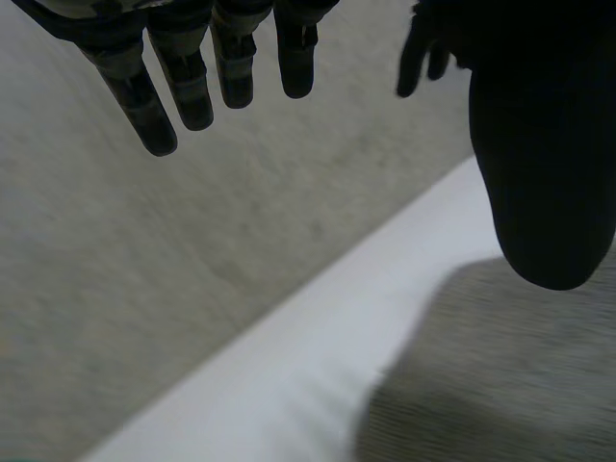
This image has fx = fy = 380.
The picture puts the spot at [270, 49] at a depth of 69.2cm.
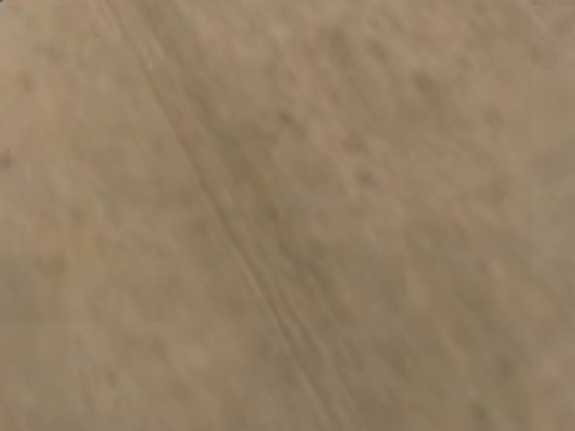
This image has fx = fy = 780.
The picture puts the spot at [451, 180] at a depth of 65.4cm.
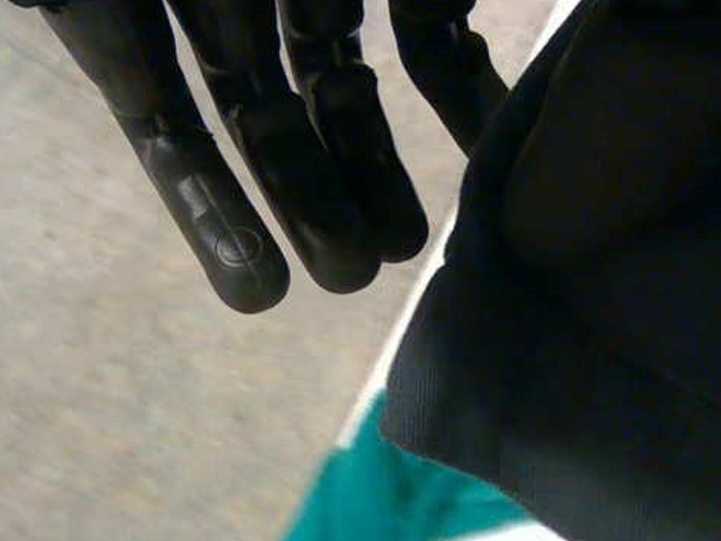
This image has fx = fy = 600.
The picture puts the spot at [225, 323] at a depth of 57.1cm.
